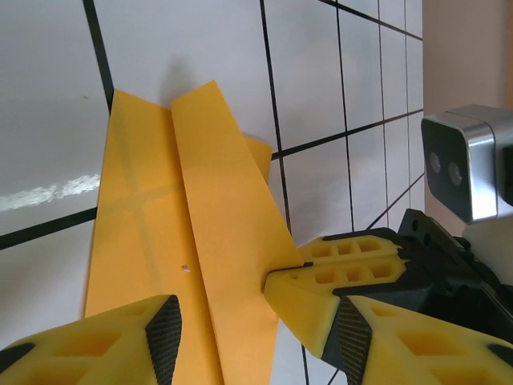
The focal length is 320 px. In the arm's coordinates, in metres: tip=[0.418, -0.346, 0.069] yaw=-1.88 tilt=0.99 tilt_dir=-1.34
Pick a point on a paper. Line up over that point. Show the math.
Paper: pixel (217, 201)
Spot straight below the gripper: (150, 277)
Gap right in the picture ≈ 0.025 m
Gap up in the picture ≈ 0.031 m
Picture right, in the arm's axes = (cos(yaw), sin(yaw)) = (cos(-1.88), sin(-1.88)) = (-0.304, -0.953)
Picture up, in the arm's axes = (-sin(yaw), cos(yaw)) = (0.953, -0.304)
Move = gap right * picture right + gap up * picture up = 0.025 * (-0.304, -0.953) + 0.031 * (0.953, -0.304) = (0.022, -0.033) m
New position = tip + move = (0.418, -0.346) + (0.022, -0.033) = (0.440, -0.379) m
Length of the move = sqrt(0.022^2 + (-0.033)^2) = 0.040 m
Already lined up (within 0.02 m)? 0.040 >= 0.02, so no
